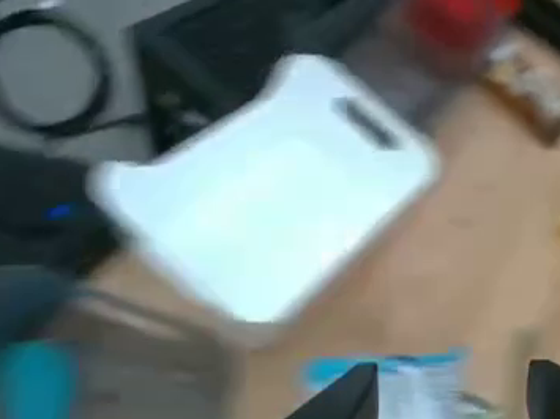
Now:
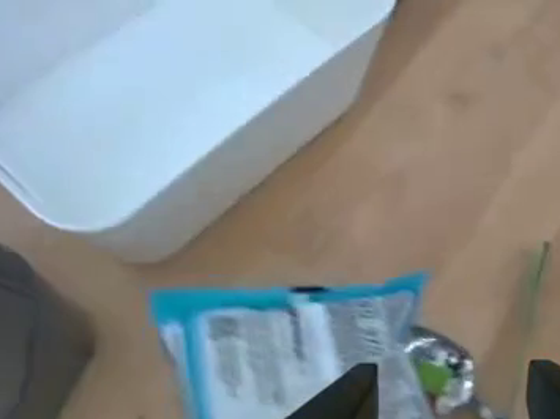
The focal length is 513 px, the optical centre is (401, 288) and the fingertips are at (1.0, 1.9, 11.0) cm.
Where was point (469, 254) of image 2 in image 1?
[482, 334]
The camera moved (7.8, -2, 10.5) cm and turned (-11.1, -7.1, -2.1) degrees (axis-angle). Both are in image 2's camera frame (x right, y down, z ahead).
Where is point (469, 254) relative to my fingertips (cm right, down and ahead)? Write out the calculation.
In image 1: (482, 334)
Lens distortion: small
Corrected for the turn = (482, 334) rotated by (11.1, 7.1, 2.1) degrees = (549, 238)
Parallax in x = 549 - 469 = 80 px
Pixels from centre = 549 - 401 = 148 px
Depth = (focal length * move right - pixels from centre * move ahead) / parallax = (513 * 7.8 - 148 * 10.5) / 80 = (4001.4 - 1554) / 80 = 2447.4 / 80 = 30.6 cm
Right of the camera = (x - centre x) * depth / focal length = (469 - 401) * 30.6 / 513 = 4.1 cm
Down from the camera = (y - centre y) * depth / focal length = (254 - 288) * 30.6 / 513 = -2.0 cm
From the fingertips = (right, down, depth) - fingertips = (4.1, -2.0, 30.6) - (1.0, 1.9, 11.0) = (3.1, -3.9, 19.6) cm
Between the fingers? no
